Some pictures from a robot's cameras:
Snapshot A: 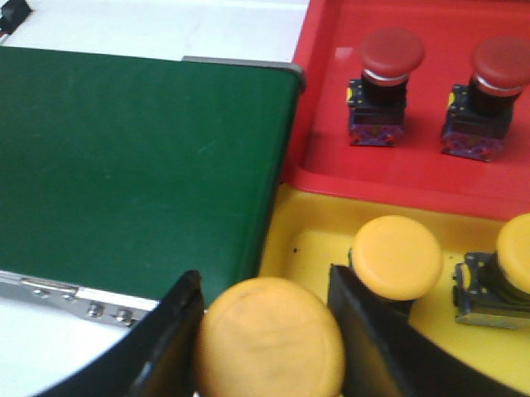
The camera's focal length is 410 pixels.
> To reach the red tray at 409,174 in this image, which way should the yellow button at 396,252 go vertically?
up
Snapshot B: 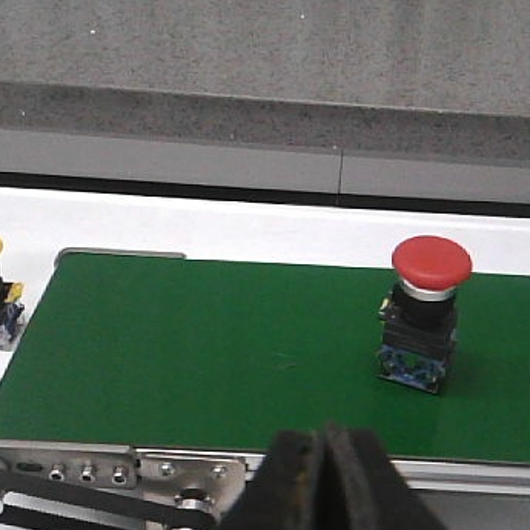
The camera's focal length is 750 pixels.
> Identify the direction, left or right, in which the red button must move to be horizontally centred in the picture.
left
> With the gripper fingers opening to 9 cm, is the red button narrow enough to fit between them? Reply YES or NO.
YES
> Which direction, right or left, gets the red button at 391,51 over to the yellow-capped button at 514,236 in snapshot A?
right
